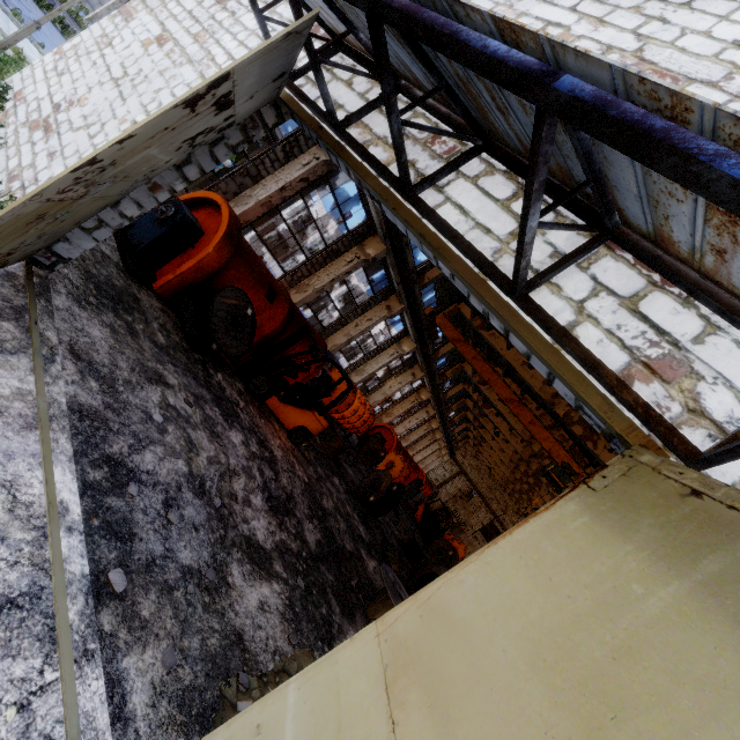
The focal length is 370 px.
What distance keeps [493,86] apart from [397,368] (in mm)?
27190

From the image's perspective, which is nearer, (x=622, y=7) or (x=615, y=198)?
(x=615, y=198)

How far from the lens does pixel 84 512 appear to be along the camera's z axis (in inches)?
132

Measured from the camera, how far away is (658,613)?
1.39 meters

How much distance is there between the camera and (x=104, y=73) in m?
6.61

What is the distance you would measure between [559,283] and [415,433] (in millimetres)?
37573

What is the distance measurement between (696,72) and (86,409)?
677cm

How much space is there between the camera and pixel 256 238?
116 feet

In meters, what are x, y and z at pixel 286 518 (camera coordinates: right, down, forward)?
(-1.64, 2.91, 7.25)

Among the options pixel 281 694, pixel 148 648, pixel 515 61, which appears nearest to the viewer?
pixel 515 61

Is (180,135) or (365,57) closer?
(180,135)

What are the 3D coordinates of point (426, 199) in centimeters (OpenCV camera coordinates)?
(52, -157, 340)

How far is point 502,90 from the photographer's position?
2.11 meters

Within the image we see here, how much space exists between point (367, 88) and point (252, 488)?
630 cm

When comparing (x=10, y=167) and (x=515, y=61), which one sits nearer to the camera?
(x=515, y=61)

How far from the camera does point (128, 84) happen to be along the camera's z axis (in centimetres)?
613

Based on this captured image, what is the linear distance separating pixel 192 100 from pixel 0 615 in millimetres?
3672

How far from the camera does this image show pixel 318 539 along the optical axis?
313 inches

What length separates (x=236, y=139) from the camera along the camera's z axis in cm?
491

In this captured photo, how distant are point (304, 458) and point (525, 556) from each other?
9252mm

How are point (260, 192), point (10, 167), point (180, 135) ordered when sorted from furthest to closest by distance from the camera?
point (260, 192) → point (10, 167) → point (180, 135)

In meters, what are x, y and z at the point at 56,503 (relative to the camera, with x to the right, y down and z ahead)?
(-2.66, 1.13, 3.13)

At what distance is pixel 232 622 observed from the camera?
14.0ft
